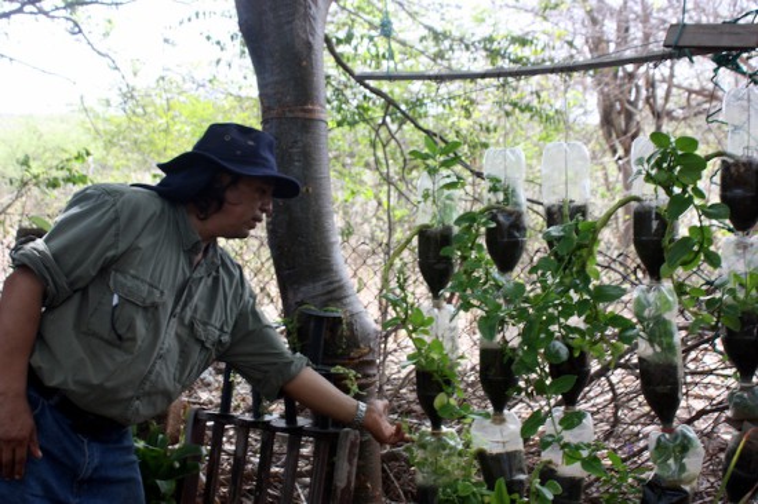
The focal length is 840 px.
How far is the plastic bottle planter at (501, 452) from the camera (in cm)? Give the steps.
Edge pixels: (504, 411), (514, 492)
Physical span: about 23.4 cm
Span in the image = sqrt((514 - 504)^2 + (492 - 411)^2) = 82 px
Depth = focal length * physical span / span in the image = 840 * 23.4 / 82 = 239.7 cm
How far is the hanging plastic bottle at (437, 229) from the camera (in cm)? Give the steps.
Edge pixels: (439, 174), (436, 300)
Physical span: about 36.9 cm
Span in the image = sqrt((439 - 436)^2 + (300 - 174)^2) = 126 px
Depth = focal length * physical span / span in the image = 840 * 36.9 / 126 = 246.0 cm
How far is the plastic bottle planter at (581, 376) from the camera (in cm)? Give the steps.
Edge pixels: (569, 347), (569, 408)
Physical span: about 16.4 cm
Span in the image = 408 - 347 = 61 px
Depth = focal length * physical span / span in the image = 840 * 16.4 / 61 = 225.8 cm
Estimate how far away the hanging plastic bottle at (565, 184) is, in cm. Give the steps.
Edge pixels: (561, 141), (561, 224)
Physical span: about 22.6 cm
Span in the image = 224 - 141 = 83 px
Depth = focal length * physical span / span in the image = 840 * 22.6 / 83 = 228.7 cm
